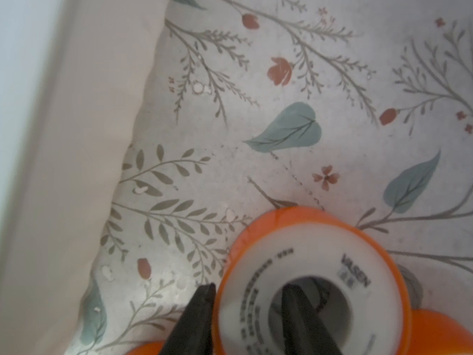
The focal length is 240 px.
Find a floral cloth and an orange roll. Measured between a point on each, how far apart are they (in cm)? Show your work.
Floral cloth: pixel (376, 91), depth ≈ 10.8 cm
Orange roll: pixel (298, 246), depth ≈ 8.2 cm
Gap across the image ≈ 7.1 cm
Depth gap = 10.8 - 8.2 = 2.6 cm
Total distance = √(gap across the image² + depth gap²) = √(7.1² + 2.6²) = 7.6 cm
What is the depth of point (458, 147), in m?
0.109
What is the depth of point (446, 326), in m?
0.101
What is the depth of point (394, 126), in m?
0.108
